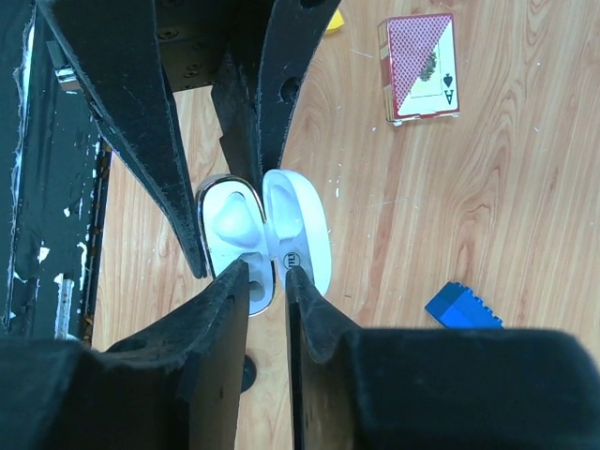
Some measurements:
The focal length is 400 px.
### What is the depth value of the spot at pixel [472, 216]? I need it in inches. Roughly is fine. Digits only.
17

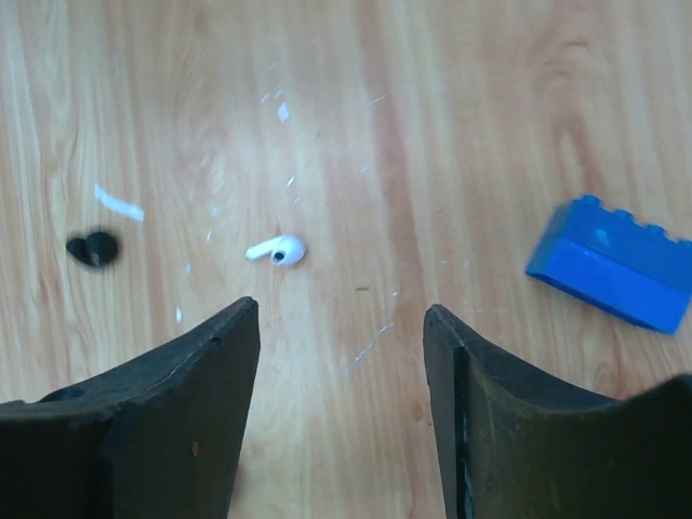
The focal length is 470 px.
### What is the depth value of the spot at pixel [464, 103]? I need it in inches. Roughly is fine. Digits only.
10

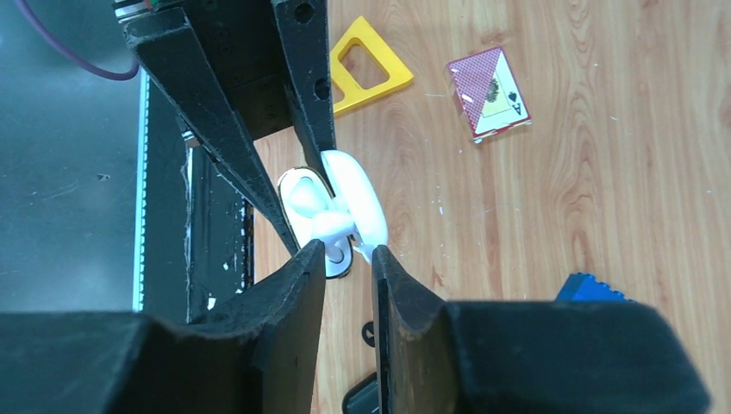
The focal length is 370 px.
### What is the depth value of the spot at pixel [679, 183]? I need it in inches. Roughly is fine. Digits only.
16

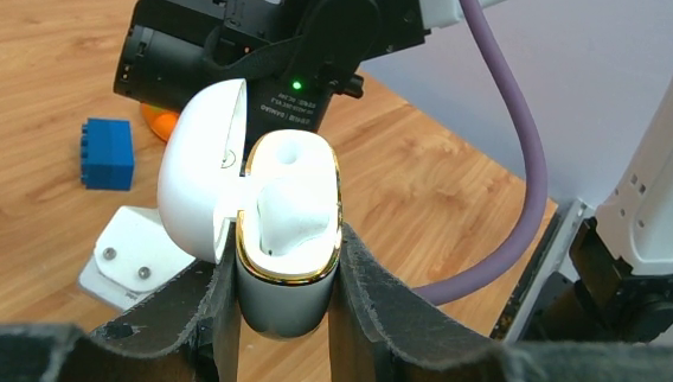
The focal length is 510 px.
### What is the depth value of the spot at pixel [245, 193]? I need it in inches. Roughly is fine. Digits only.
4

